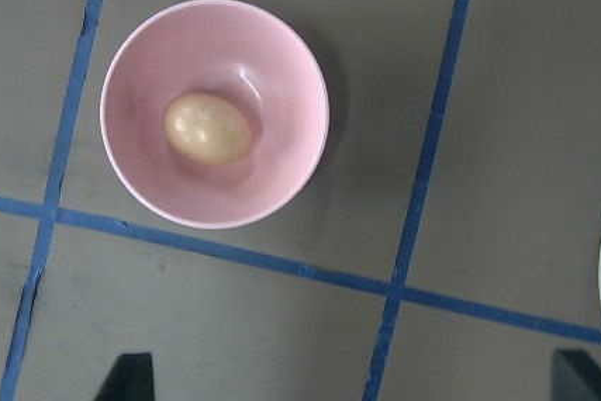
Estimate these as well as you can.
Measured left/right from the fingertips, the egg at (207, 130) sits 7.0 cm to the left.
Measured left/right from the fingertips, the pink bowl at (227, 49) sits 5.8 cm to the left.
The egg at (207, 130) is at a depth of 41.0 cm.
